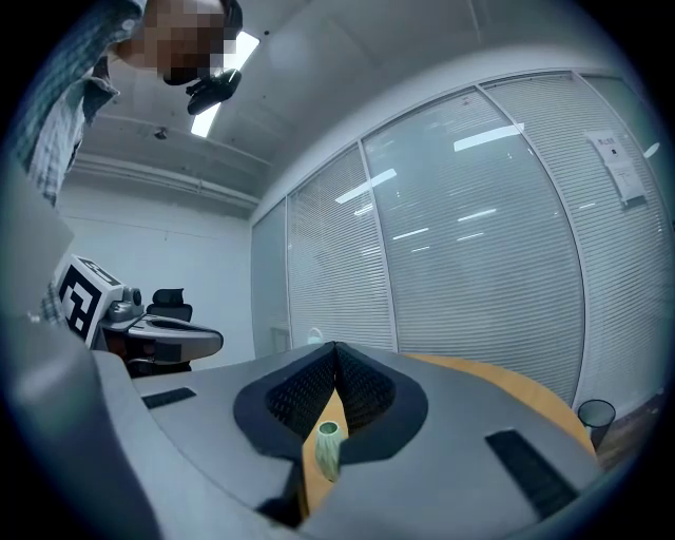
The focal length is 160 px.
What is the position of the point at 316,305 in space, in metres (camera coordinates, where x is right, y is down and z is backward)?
(-0.171, 0.338, -1.338)

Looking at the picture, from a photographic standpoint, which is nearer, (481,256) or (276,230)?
(481,256)

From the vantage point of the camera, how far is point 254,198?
240.3cm

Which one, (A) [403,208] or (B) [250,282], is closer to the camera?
(A) [403,208]

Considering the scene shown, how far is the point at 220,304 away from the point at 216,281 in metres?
0.365

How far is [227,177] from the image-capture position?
2.381 meters

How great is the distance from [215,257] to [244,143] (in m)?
2.028

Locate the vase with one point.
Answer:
(329, 445)

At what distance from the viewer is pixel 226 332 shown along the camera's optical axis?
2040mm

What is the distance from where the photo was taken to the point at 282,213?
190.4 cm

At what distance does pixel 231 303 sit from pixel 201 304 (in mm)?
453

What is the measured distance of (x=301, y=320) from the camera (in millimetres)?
1460

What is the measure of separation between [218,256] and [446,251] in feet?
9.444

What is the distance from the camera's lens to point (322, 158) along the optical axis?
1.499 meters

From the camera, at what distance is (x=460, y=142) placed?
27.04 inches

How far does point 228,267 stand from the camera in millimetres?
2271

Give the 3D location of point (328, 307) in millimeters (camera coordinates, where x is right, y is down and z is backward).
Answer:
(-67, 332, -1248)

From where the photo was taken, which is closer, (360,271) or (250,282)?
(360,271)
